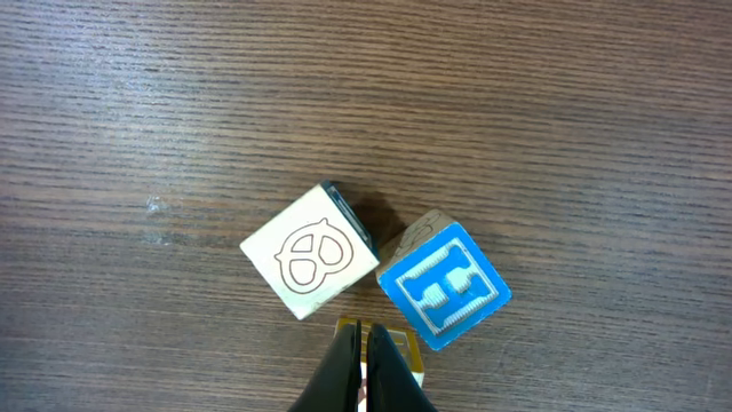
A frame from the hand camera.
Give me the depth of pixel x=554, y=110. Give it in centimetres.
Roughly 13 centimetres from the viewpoint.
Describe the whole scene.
Three small blocks sit near each other on a dark wood-grain surface. One has a white face with a pretzel-like outline, one has a blue face with a pale pattern, and a partly hidden one has a yellow side. Black gripper fingers reach in from the bottom edge, in front of the yellow-sided block.
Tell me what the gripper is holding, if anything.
The gripper doesn't appear to be holding anything.
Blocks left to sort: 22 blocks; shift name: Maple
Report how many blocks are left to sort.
There are 22 blocks left to sort.
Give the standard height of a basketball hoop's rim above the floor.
A standard basketball rim is 10 feet (about 3.05 metres) above the floor.
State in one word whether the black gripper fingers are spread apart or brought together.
Together
